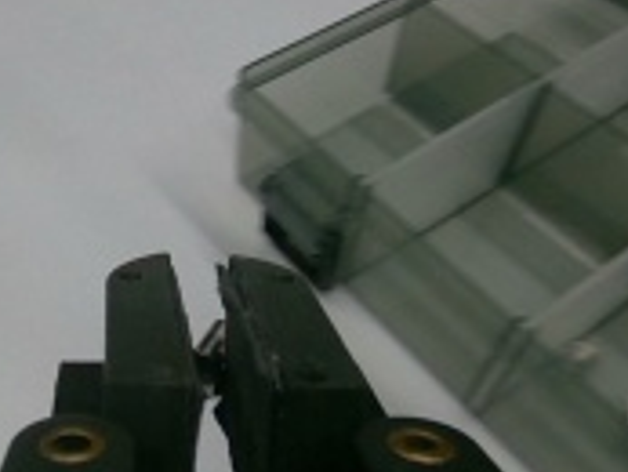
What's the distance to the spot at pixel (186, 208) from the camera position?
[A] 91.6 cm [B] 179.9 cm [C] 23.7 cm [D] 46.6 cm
[C] 23.7 cm
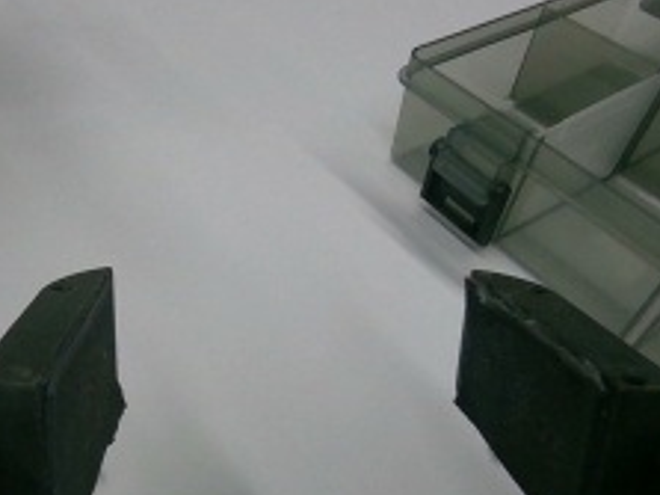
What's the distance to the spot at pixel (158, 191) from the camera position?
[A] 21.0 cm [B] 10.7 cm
[A] 21.0 cm
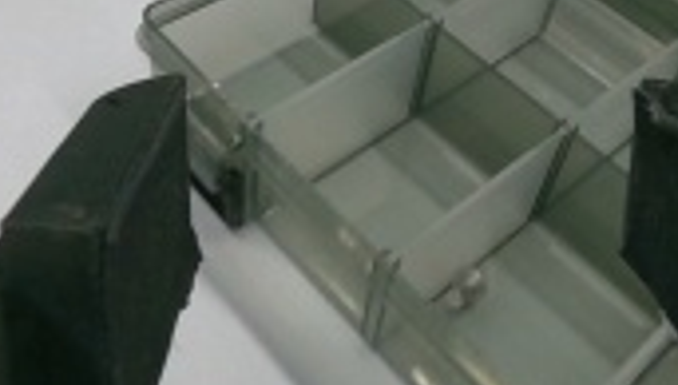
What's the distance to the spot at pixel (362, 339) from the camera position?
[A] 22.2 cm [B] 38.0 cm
[A] 22.2 cm
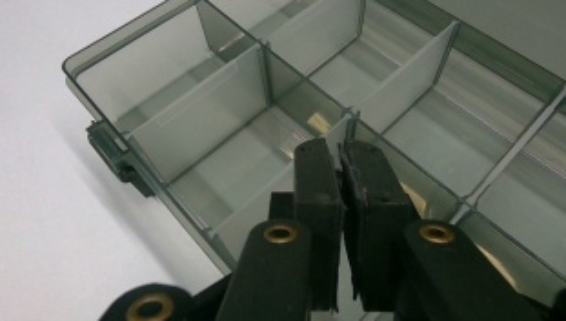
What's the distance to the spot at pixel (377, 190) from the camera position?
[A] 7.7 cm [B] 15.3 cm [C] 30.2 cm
[A] 7.7 cm
